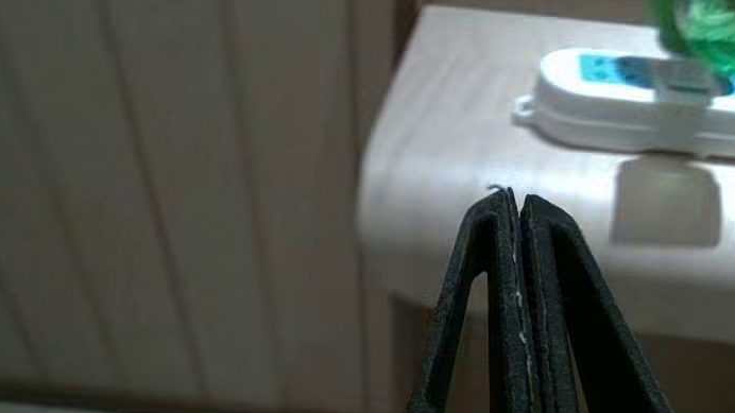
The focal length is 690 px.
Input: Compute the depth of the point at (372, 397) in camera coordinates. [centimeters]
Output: 97.5 centimetres
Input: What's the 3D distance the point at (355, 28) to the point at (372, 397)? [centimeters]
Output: 53.5 centimetres
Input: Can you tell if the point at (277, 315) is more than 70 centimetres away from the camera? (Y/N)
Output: Y
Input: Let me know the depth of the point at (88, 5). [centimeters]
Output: 70.6 centimetres
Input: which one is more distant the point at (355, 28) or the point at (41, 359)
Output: The point at (41, 359)
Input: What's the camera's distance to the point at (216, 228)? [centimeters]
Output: 83.8 centimetres
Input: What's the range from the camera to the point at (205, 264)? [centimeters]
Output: 87.7 centimetres
